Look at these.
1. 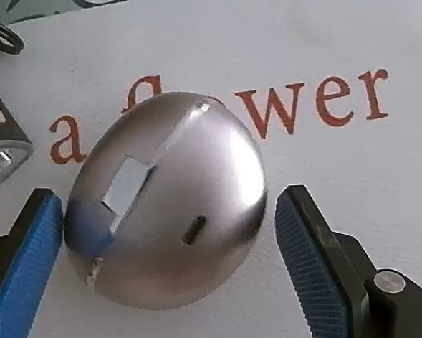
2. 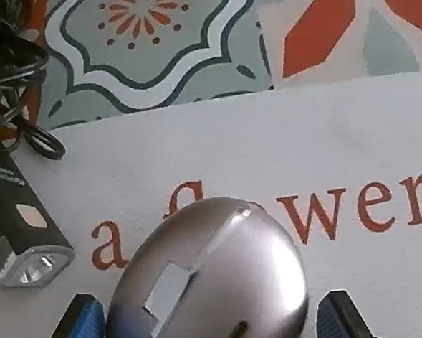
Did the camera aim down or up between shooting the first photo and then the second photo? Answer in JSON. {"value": "up"}
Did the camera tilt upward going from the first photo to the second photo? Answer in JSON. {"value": "yes"}
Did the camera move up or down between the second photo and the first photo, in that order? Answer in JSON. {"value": "down"}
